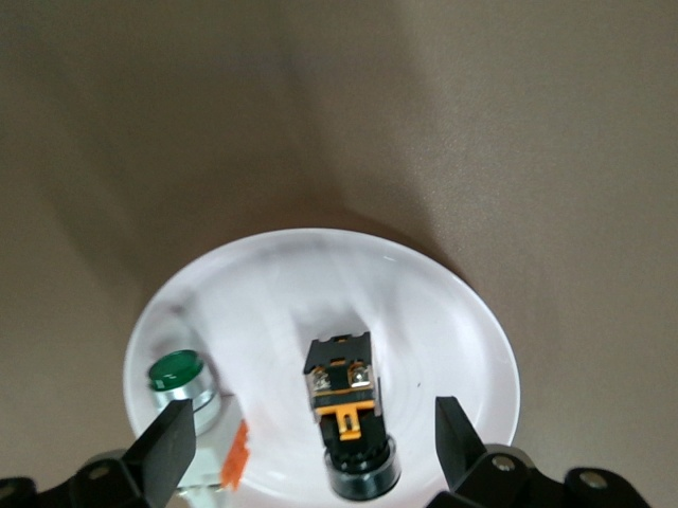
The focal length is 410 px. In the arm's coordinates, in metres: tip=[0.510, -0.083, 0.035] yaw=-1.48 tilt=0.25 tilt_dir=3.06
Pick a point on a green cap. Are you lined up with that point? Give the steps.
Green cap: pixel (175, 374)
Spot straight below the gripper: (316, 392)
Error right in the image: about -0.064 m
Error up in the image: about 0.000 m
Image right, in the arm's axes = (cos(yaw), sin(yaw)) = (cos(-1.48), sin(-1.48)) = (0.091, -0.996)
Image up, in the arm's axes = (-sin(yaw), cos(yaw)) = (0.996, 0.091)
Move = error right * image right + error up * image up = -0.064 * (0.091, -0.996) + 0.000 * (0.996, 0.091) = (-0.006, 0.064) m
Target = tip + move = (0.510, -0.083) + (-0.006, 0.064) = (0.504, -0.019) m
Distance to move = sqrt((-0.006)^2 + 0.064^2) = 0.064 m
Lined up (within 0.02 m)? 0.064 >= 0.02, so no
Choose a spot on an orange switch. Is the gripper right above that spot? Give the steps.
Orange switch: pixel (344, 409)
Spot straight below the gripper: (316, 392)
Error right in the image: about 0.011 m
Error up in the image: about -0.006 m
Image right, in the arm's axes = (cos(yaw), sin(yaw)) = (cos(-1.48), sin(-1.48)) = (0.091, -0.996)
Image up, in the arm's axes = (-sin(yaw), cos(yaw)) = (0.996, 0.091)
Move = error right * image right + error up * image up = 0.011 * (0.091, -0.996) + (-0.006) * (0.996, 0.091) = (-0.005, -0.012) m
Target = tip + move = (0.510, -0.083) + (-0.005, -0.012) = (0.505, -0.095) m
Distance to move = sqrt((-0.005)^2 + (-0.012)^2) = 0.013 m
Lined up (within 0.02 m)? 0.013 < 0.02, so yes
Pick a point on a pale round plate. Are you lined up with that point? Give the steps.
Pale round plate: pixel (424, 307)
Spot straight below the gripper: (316, 392)
Error right in the image: about 0.047 m
Error up in the image: about 0.025 m
Image right, in the arm's axes = (cos(yaw), sin(yaw)) = (cos(-1.48), sin(-1.48)) = (0.091, -0.996)
Image up, in the arm's axes = (-sin(yaw), cos(yaw)) = (0.996, 0.091)
Move = error right * image right + error up * image up = 0.047 * (0.091, -0.996) + 0.025 * (0.996, 0.091) = (0.029, -0.045) m
Target = tip + move = (0.510, -0.083) + (0.029, -0.045) = (0.539, -0.128) m
Distance to move = sqrt(0.029^2 + (-0.045)^2) = 0.054 m
Lined up (within 0.02 m)? 0.054 >= 0.02, so no
